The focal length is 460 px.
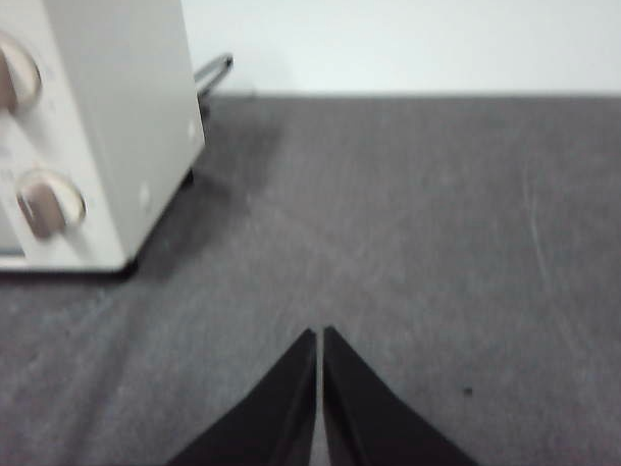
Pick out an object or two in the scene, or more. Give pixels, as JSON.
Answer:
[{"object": "dark cable", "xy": [212, 71]}]

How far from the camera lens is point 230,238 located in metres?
0.37

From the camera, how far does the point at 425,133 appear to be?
55.0cm

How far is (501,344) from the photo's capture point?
273mm

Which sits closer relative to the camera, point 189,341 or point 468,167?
point 189,341

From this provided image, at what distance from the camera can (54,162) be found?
0.26 metres

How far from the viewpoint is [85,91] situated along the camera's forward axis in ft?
0.80

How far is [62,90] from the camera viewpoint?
0.23 meters

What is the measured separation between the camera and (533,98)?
0.65 m

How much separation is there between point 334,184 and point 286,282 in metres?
0.15

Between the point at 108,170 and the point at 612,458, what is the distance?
30.1 centimetres

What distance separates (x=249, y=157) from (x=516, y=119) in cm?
33.9

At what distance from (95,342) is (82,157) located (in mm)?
112

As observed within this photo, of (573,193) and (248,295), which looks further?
(573,193)

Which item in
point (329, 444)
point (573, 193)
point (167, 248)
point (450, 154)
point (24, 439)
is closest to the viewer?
point (329, 444)

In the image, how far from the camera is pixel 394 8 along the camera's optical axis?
0.61 meters

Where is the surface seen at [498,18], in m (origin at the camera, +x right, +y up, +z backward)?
(0.251, 0.286, -0.614)

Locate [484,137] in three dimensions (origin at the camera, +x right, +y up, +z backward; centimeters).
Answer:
(20.3, 11.2, -53.4)
